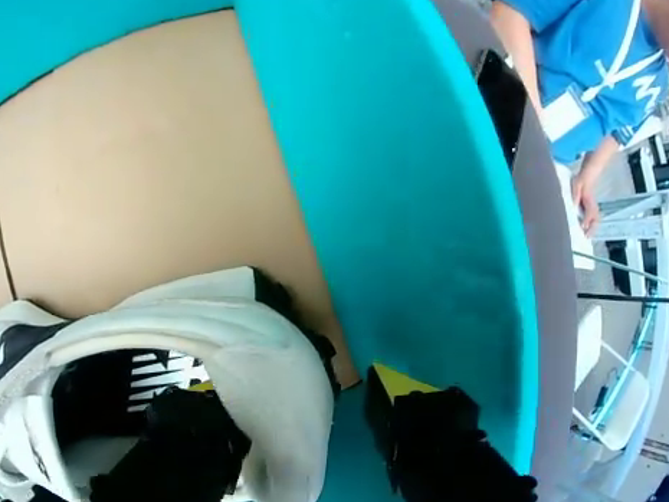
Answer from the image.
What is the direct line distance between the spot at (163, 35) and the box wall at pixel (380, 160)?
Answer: around 18.7 centimeters
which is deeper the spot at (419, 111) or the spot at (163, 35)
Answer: the spot at (163, 35)
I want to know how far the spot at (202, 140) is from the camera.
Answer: around 15.8 centimeters
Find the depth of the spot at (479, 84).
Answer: around 23.4 centimeters
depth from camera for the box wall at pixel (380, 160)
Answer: around 8.9 centimeters
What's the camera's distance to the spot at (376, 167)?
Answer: around 9.3 centimeters
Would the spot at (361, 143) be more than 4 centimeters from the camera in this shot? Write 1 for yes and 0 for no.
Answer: 1
